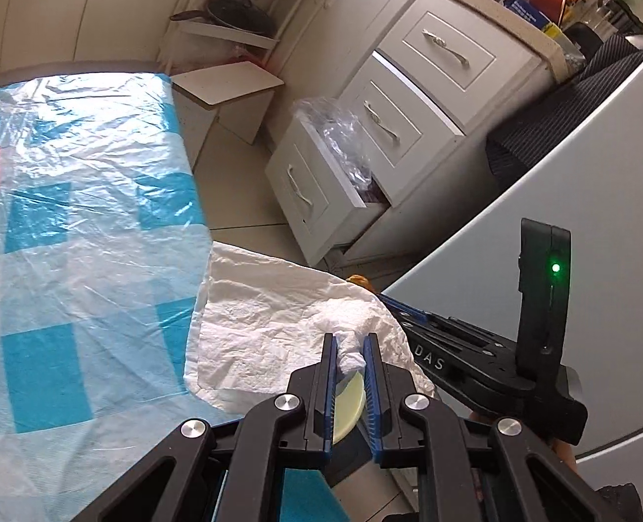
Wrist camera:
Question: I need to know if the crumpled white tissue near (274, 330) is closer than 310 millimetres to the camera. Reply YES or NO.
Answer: YES

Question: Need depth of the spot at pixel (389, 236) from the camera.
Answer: around 759 millimetres

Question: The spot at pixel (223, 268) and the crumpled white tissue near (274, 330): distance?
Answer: around 36 millimetres

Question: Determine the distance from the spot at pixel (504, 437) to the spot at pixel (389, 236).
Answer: around 723 millimetres

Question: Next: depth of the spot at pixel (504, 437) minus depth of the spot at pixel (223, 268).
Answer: around -76 millimetres

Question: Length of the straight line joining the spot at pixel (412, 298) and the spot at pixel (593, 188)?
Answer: around 311 millimetres

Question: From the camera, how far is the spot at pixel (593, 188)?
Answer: around 236 millimetres

